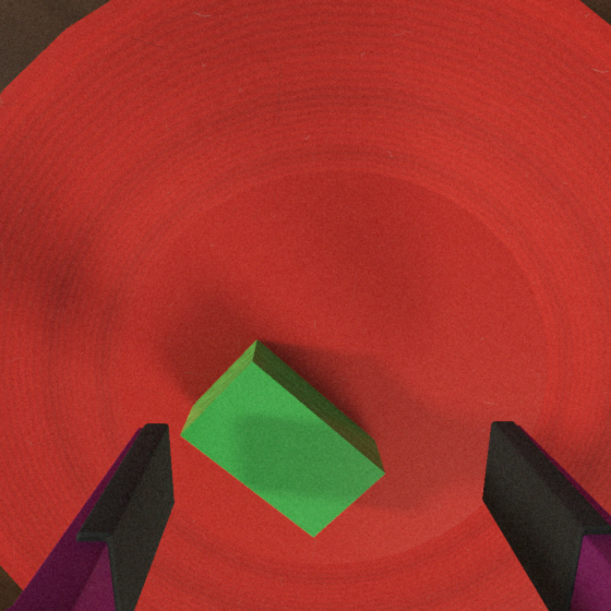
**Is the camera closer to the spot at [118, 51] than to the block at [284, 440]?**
Yep

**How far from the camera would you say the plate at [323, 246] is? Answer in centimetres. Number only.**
14.0

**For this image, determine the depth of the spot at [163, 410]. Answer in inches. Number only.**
6.1

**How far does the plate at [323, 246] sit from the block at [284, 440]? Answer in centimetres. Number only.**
5.9

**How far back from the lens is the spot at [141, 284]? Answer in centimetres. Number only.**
14.2

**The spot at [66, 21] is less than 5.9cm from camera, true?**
Nope

